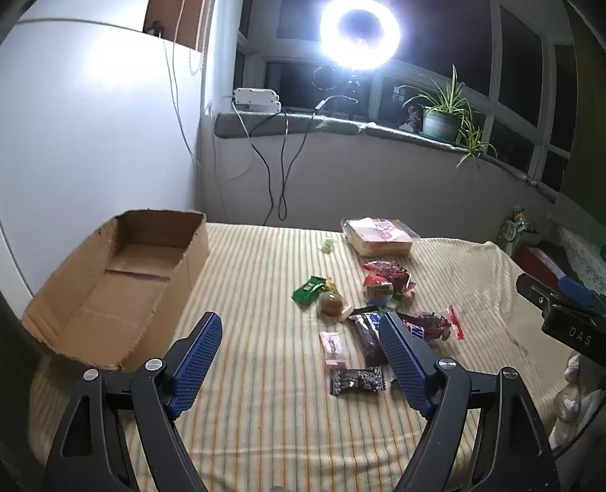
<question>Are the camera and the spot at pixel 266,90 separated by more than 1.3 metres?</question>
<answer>no</answer>
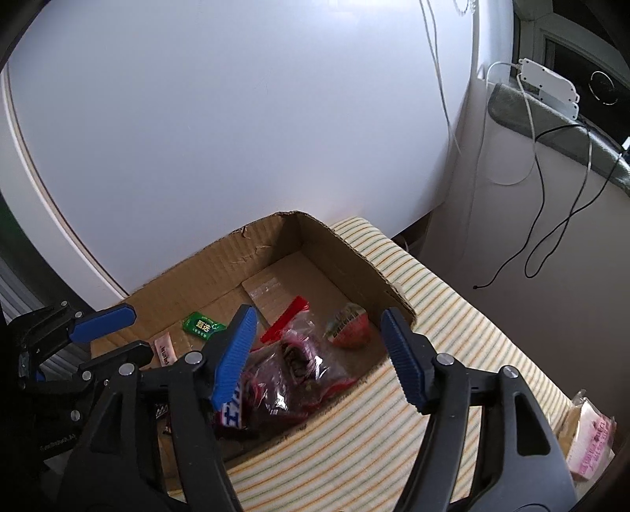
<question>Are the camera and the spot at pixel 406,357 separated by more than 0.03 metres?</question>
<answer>yes</answer>
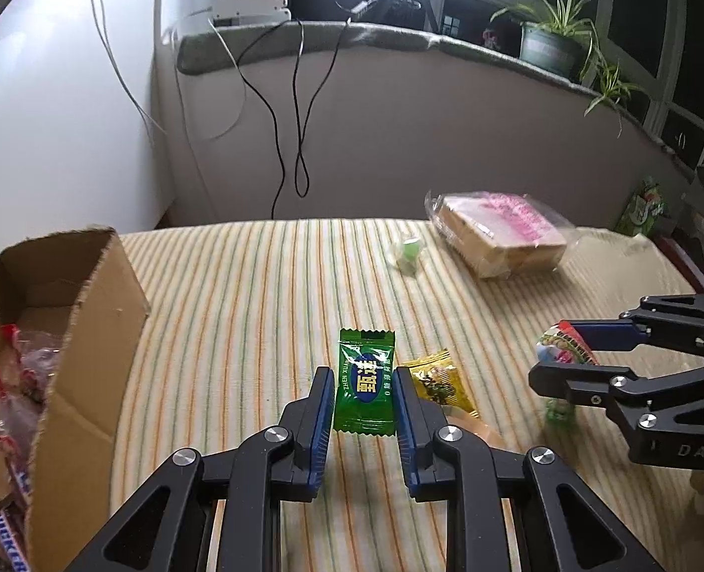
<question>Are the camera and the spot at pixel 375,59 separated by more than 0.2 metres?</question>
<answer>yes</answer>
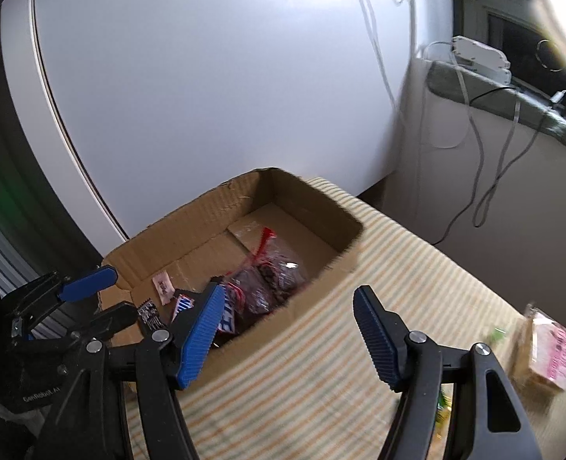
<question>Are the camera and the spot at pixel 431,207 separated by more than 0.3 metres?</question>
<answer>yes</answer>
